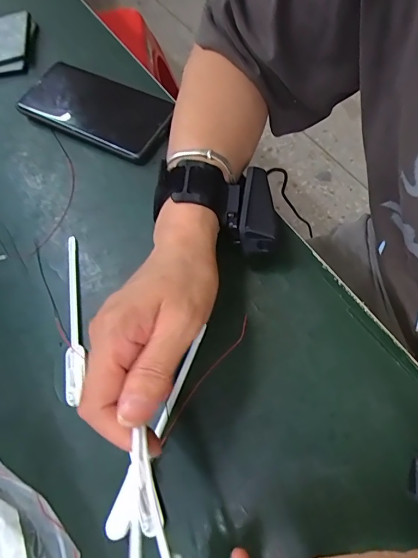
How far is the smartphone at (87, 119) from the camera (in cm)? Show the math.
Edge pixels: (30, 87), (164, 140)
True span across the view ≈ 15.0 cm
Apparent span = √((164 - 30)² + (140 - 87)²) = 144 px
Focal length ≈ 390 px
Distance from the camera = focal length · true span / apparent span = 390 · 15.0 / 144 = 40.6 cm
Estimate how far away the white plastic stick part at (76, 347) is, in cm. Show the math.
Edge pixels: (75, 237), (74, 407)
True span across the view ≈ 13.7 cm
Apparent span = √((75 - 74)² + (407 - 237)²) = 170 px
Distance from the camera = focal length · true span / apparent span = 390 · 13.7 / 170 = 31.4 cm
